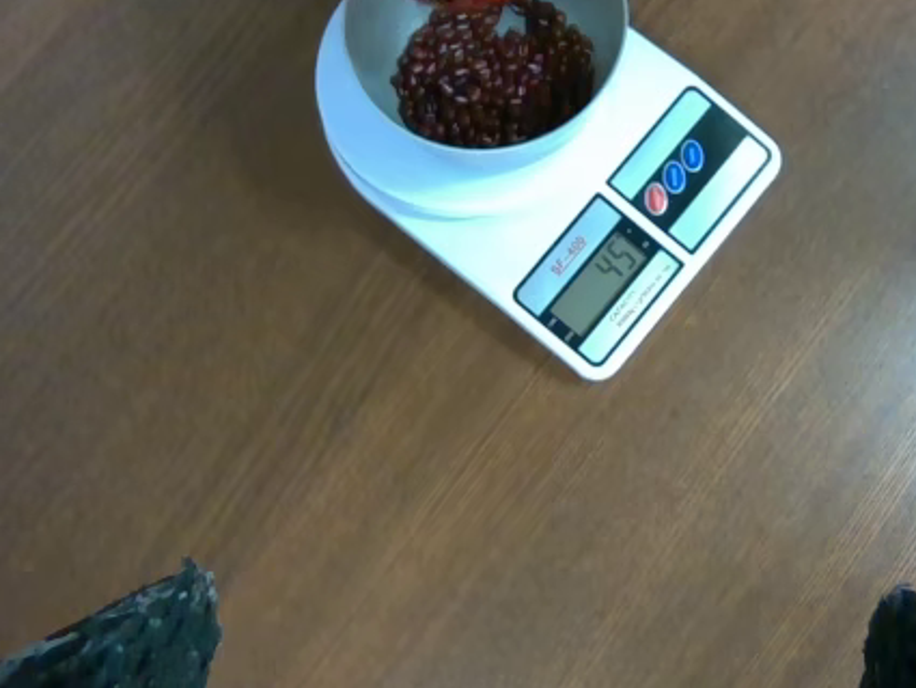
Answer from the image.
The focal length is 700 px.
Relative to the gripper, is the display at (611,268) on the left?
No

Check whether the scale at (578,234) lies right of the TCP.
Yes

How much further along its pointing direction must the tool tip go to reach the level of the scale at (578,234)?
26.7 centimetres

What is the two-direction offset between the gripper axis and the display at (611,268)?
Right: 2.8 centimetres / down: 3.2 centimetres

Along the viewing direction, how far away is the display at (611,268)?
34.2 centimetres

